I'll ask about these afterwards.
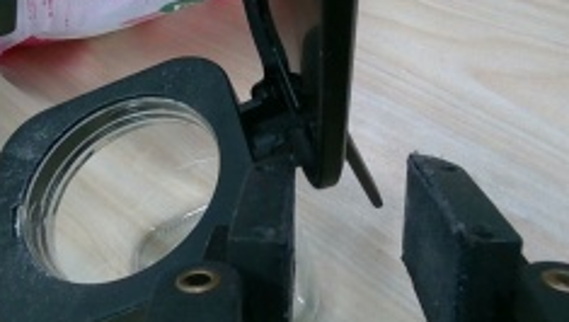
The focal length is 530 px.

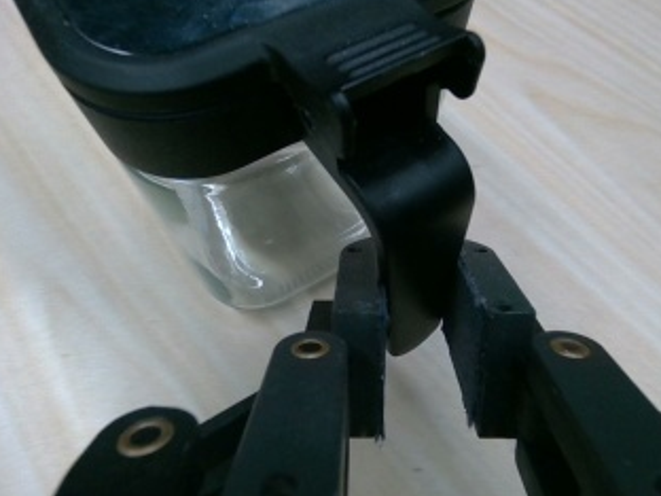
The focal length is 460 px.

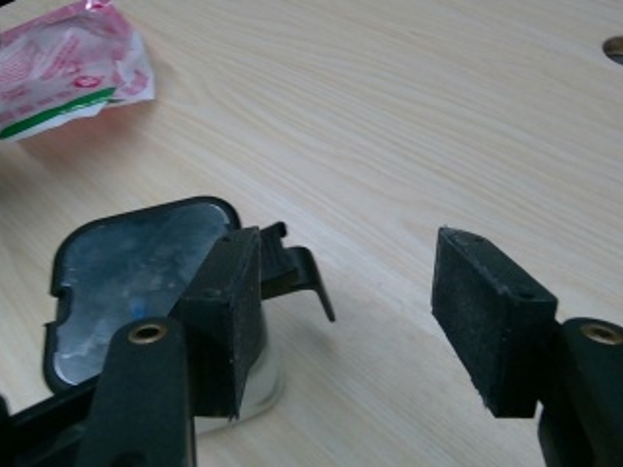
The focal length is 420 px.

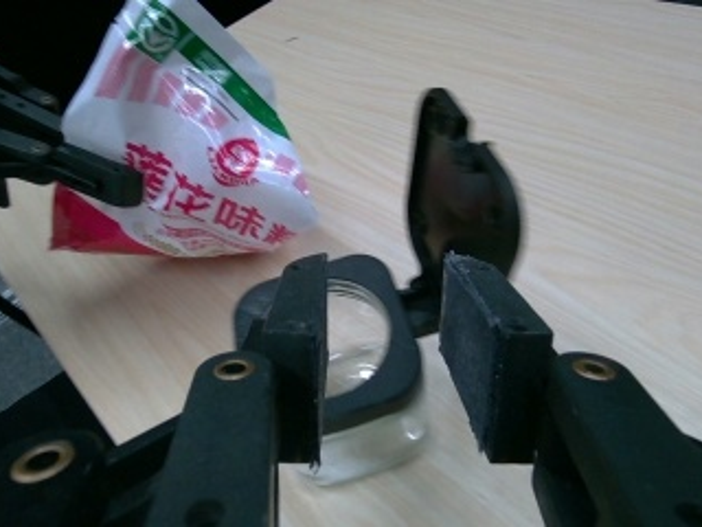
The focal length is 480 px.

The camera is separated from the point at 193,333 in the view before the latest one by 7.2 centimeters.
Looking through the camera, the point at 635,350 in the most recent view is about 25.6 centimeters away.
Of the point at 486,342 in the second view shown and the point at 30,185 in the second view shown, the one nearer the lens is the point at 486,342 in the second view shown.
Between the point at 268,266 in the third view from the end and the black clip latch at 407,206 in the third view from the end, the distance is 7.2 centimeters.
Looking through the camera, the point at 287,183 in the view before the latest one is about 29.4 centimeters away.
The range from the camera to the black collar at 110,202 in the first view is 24.4 centimeters.
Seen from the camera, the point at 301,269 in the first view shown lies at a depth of 20.5 centimeters.
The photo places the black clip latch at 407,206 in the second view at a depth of 7.2 centimeters.
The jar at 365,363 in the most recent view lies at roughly 19.4 centimeters from the camera.
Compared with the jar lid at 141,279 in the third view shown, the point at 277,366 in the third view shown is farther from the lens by 6.3 centimeters.
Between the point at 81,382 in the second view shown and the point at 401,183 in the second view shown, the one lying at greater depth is the point at 81,382 in the second view shown.
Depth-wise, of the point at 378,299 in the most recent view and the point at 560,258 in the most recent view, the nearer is the point at 378,299 in the most recent view.
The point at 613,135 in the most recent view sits 36.1 centimeters from the camera.
